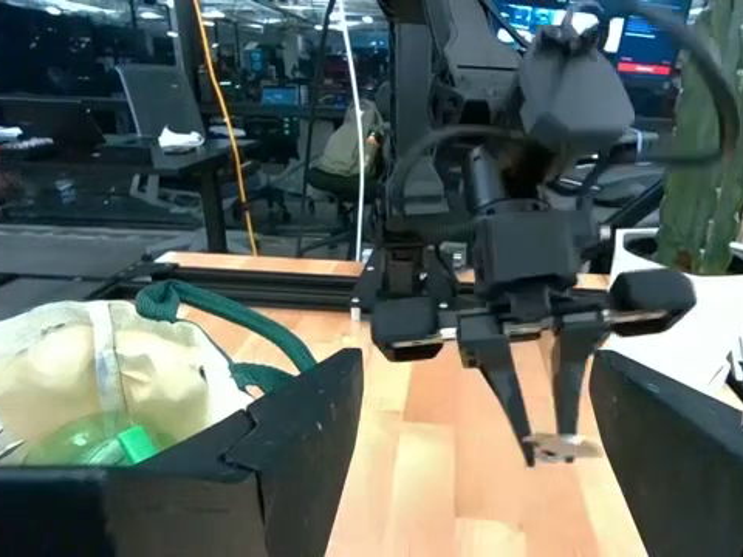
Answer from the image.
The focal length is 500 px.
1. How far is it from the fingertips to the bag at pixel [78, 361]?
The fingertips are 26.9 cm from the bag at pixel [78, 361].
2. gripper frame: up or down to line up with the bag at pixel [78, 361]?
In the gripper's frame, pointing straight at the bag at pixel [78, 361] requires the gripper to move down.
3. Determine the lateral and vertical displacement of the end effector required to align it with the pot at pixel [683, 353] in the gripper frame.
The sideways and vertical offset from the gripper's axis to the pot at pixel [683, 353] is 22.5 cm right and 16.3 cm down.
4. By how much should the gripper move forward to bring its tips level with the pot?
The pot: 31.6 cm.
